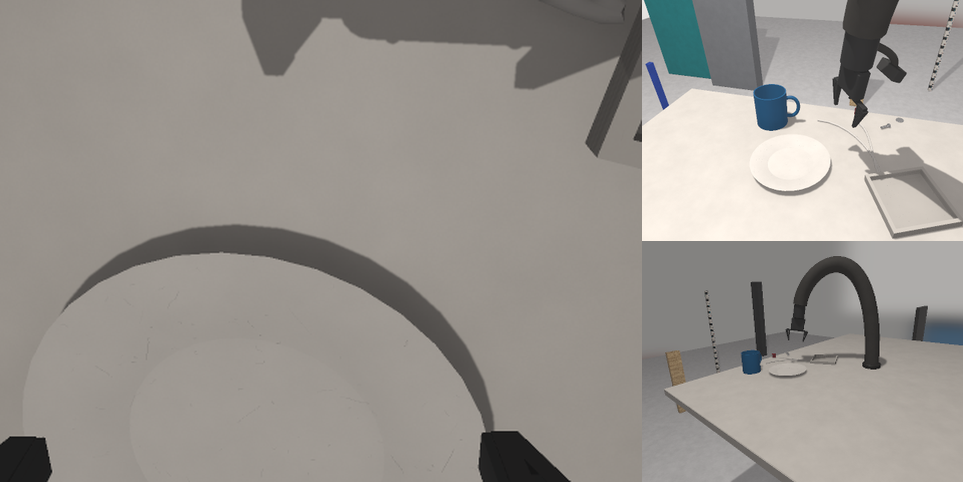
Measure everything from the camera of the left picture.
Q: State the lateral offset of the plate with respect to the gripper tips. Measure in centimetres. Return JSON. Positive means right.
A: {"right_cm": -1.9}
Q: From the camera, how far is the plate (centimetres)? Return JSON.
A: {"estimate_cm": 25.8}
